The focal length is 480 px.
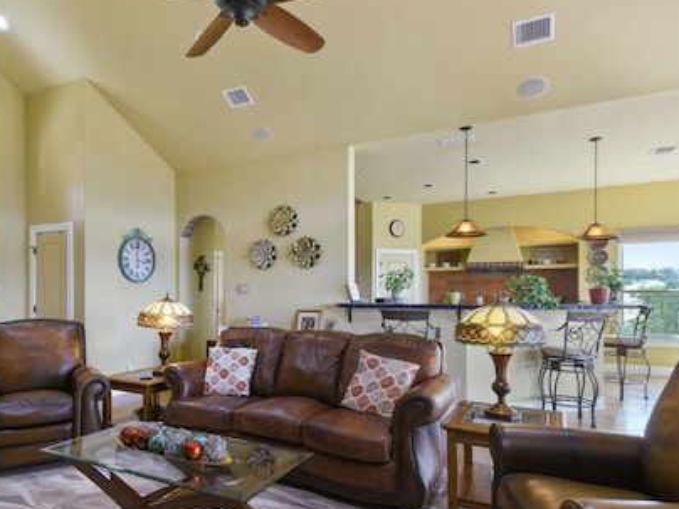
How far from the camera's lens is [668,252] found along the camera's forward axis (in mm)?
7990

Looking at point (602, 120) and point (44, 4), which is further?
point (602, 120)

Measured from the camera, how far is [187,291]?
7017 millimetres

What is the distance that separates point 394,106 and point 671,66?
2358 millimetres

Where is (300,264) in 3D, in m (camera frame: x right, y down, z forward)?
(-0.54, 0.14, 6.14)

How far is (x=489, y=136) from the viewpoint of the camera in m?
6.18

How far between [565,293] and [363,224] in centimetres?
385

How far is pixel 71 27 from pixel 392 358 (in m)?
4.76

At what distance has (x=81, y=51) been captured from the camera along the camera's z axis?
5197mm

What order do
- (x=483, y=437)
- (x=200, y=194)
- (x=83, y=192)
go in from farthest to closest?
(x=200, y=194) > (x=83, y=192) > (x=483, y=437)

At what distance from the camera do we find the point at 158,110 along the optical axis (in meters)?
5.89

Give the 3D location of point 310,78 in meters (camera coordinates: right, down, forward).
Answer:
(-0.34, -1.83, 5.13)

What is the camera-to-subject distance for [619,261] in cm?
827

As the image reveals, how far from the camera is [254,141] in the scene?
6.17 metres

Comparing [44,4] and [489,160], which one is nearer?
[44,4]

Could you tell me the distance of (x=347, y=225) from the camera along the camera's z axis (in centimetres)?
594

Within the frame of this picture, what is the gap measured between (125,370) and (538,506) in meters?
5.50

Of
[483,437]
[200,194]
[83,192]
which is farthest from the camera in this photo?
[200,194]

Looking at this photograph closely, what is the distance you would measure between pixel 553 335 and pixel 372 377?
3039 millimetres

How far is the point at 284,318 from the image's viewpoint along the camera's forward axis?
619cm

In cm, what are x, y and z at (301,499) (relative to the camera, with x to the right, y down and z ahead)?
(-24, 150, 283)

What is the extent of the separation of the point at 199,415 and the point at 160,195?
169 inches

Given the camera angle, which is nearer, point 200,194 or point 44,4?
point 44,4
